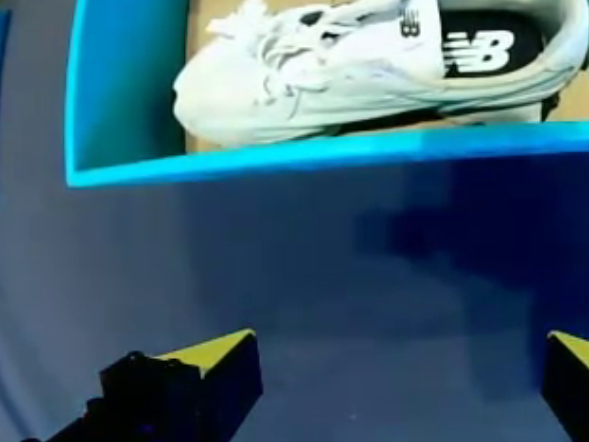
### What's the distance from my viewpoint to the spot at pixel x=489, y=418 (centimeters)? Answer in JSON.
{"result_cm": 29.7}

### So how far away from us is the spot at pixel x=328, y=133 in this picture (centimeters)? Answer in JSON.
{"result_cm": 23.7}

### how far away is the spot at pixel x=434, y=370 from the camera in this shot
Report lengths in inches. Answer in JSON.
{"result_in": 12.1}

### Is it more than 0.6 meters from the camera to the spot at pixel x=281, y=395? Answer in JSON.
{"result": false}

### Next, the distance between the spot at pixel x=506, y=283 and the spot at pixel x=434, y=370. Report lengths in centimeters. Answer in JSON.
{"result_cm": 9.7}

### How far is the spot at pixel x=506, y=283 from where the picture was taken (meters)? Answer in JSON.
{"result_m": 0.280}

